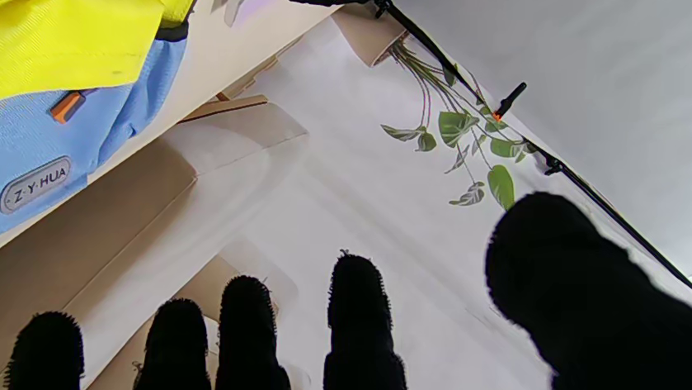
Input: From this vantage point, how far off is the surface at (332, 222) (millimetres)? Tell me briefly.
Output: The surface at (332, 222) is at a depth of 732 millimetres.
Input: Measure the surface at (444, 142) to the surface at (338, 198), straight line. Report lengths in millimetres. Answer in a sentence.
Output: In the real scene, the surface at (444, 142) and the surface at (338, 198) are separated by 323 millimetres, point to point.
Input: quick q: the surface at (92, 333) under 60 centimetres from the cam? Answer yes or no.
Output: yes
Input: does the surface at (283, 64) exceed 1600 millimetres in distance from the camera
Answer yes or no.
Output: no
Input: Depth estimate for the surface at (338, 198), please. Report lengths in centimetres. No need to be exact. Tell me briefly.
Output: The depth of the surface at (338, 198) is 77 centimetres.
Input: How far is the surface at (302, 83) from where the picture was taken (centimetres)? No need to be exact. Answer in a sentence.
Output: The range from the camera to the surface at (302, 83) is 88 centimetres.
